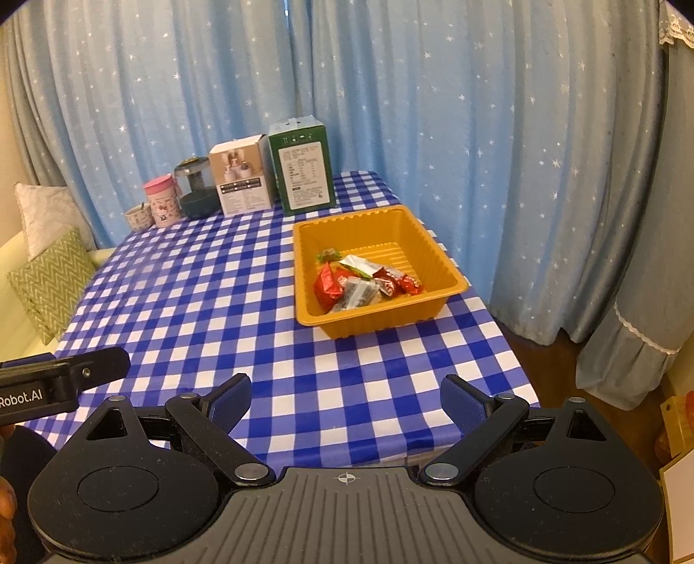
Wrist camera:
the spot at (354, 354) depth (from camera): 16.4 in
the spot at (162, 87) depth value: 32.7 in
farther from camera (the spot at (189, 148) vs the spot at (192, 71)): the spot at (189, 148)
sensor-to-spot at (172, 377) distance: 16.2 in
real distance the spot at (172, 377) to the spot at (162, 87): 41.0 in
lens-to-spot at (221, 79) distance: 32.8 in
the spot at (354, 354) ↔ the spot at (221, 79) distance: 39.2 in
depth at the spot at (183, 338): 18.6 in
